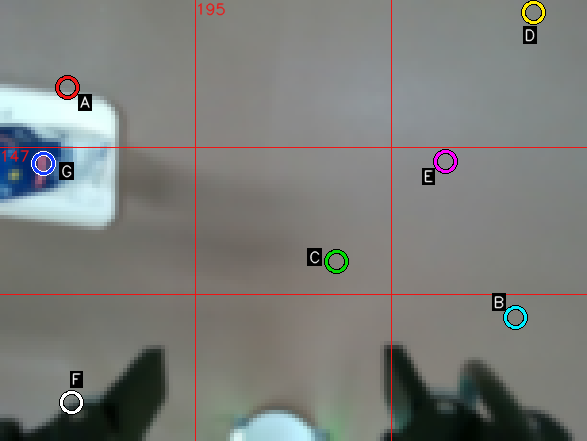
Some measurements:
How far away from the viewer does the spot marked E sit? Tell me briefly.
It's 59.7 centimetres away.
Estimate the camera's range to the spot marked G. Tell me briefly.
Estimated at 49.0 centimetres.
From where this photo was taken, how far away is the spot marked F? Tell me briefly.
Roughly 74.5 centimetres from the viewpoint.
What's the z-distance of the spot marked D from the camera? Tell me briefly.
It's roughly 54.2 centimetres from the lens.
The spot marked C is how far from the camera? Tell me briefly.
64.6 centimetres or so.
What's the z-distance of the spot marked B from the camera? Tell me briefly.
The depth is 64.6 centimetres.
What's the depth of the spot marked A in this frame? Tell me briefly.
About 61.2 centimetres.
